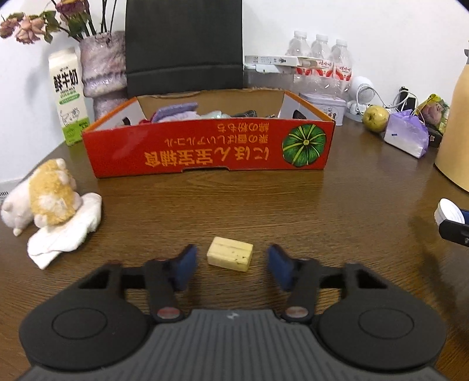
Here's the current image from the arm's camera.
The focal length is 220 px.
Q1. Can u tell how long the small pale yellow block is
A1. 33 mm.

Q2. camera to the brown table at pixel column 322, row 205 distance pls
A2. 220 mm.

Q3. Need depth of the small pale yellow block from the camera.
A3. 156 mm.

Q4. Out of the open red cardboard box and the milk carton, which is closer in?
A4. The open red cardboard box.

